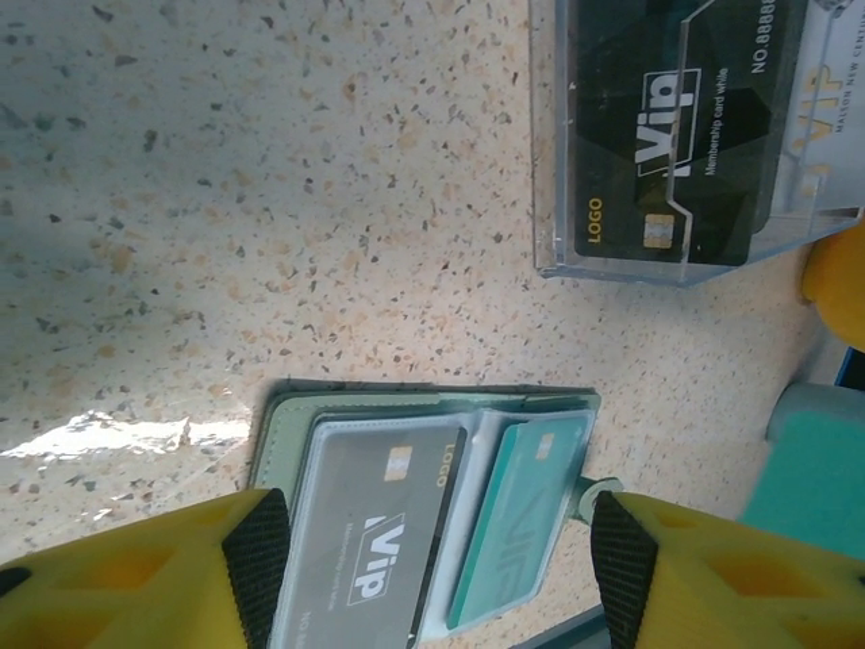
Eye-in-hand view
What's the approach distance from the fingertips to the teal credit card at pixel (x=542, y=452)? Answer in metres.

Approximately 0.093 metres.

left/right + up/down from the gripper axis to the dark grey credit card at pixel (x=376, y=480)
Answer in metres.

Move 0.019 metres left and 0.040 metres down.

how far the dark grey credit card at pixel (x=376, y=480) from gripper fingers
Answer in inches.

Roughly 2.7 inches.

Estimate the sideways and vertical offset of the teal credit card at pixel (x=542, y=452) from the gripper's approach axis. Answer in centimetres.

Shift 4.0 centimetres right and 6.5 centimetres down.

